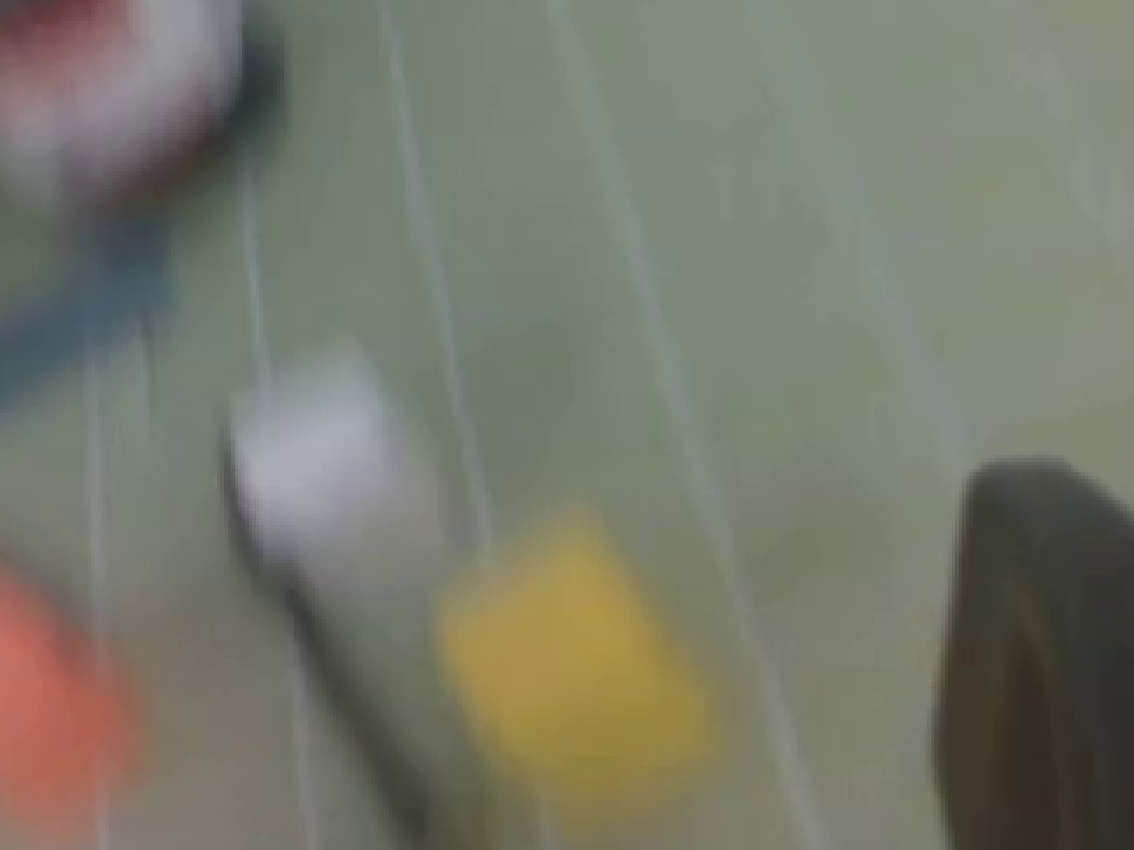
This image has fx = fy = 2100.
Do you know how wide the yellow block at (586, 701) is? Close to 1.5 in.
